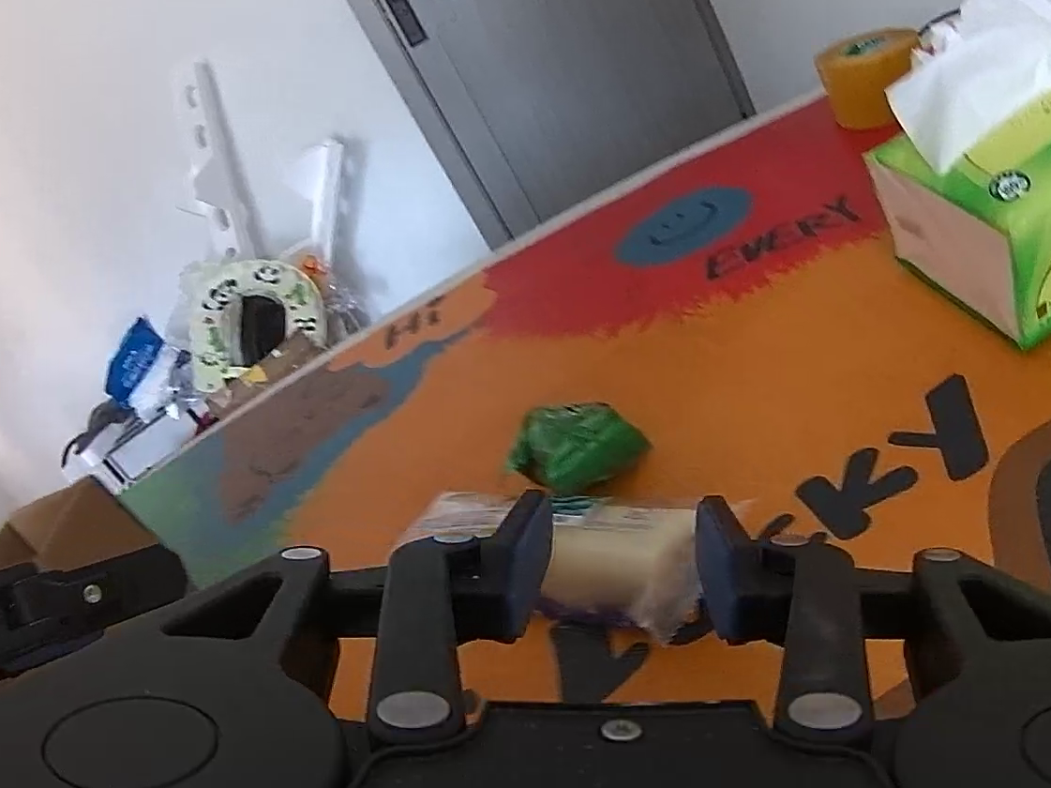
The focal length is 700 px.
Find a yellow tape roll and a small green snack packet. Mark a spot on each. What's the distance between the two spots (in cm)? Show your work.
Yellow tape roll: at (859, 67), depth ≈ 42.9 cm
Small green snack packet: at (566, 448), depth ≈ 26.7 cm
Offset in the image plane ≈ 29.0 cm
Depth offset = 42.9 - 26.7 = 16.2 cm
Straight-line distance = √(offset in the image plane² + depth offset²) = √(29.0² + 16.2²) = 33.2 cm
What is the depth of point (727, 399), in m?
0.295
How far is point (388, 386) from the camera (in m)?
0.457
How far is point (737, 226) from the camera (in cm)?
41.8
